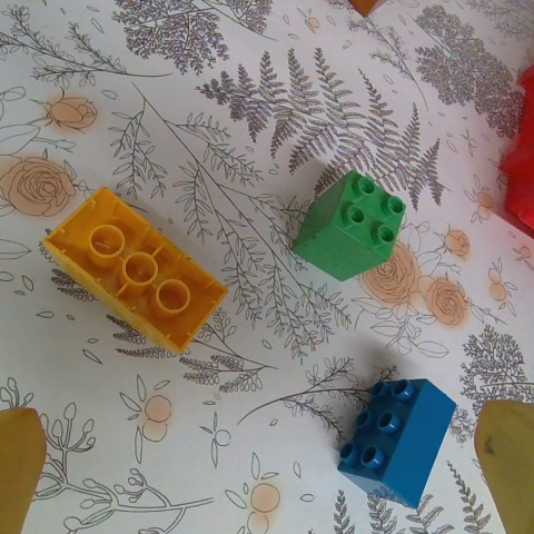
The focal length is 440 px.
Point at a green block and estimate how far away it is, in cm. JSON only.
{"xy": [349, 230], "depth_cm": 18.3}
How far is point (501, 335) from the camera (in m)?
0.251
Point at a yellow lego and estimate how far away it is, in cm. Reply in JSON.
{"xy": [107, 247], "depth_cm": 16.8}
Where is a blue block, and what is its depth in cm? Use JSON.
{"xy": [388, 456], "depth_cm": 17.1}
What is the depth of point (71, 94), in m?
0.197
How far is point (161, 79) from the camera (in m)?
0.217
